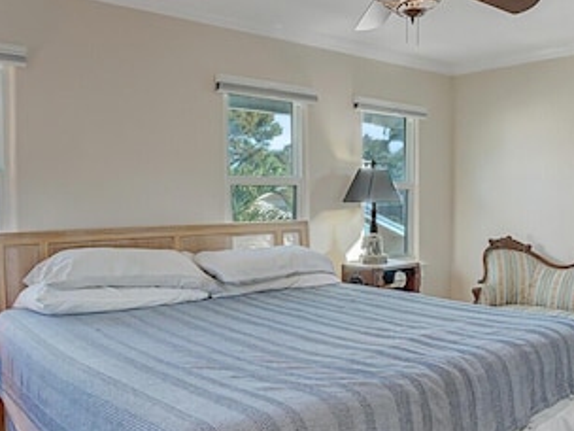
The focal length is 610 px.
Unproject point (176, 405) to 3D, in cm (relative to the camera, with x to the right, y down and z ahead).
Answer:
(-30, 52, 170)

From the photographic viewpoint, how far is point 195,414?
1.62 metres

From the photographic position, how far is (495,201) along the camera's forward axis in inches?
210

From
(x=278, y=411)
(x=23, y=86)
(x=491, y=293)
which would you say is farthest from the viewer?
(x=491, y=293)

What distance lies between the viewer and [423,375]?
1.99m

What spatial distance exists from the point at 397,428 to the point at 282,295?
1685mm

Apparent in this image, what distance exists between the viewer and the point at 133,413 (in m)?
1.73

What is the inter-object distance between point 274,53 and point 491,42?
5.70ft

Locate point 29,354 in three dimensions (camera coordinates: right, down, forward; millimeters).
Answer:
(-1010, 551, 2515)

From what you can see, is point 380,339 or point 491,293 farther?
point 491,293

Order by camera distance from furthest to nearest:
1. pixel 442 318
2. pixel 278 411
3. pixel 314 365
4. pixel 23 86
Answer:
1. pixel 23 86
2. pixel 442 318
3. pixel 314 365
4. pixel 278 411

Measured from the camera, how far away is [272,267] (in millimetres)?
3636

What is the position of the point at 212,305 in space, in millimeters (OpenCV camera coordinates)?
(-376, 467, 3204)

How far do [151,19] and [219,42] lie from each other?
0.49 m

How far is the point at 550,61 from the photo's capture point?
4878mm

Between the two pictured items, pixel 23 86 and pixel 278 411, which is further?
pixel 23 86

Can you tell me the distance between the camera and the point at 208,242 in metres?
4.05

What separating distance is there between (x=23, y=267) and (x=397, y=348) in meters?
2.12

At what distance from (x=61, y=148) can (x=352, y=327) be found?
2005 mm

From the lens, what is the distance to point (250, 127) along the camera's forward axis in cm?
439

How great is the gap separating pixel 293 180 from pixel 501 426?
108 inches

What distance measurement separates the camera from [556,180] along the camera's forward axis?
4.86m

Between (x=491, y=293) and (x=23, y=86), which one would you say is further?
(x=491, y=293)
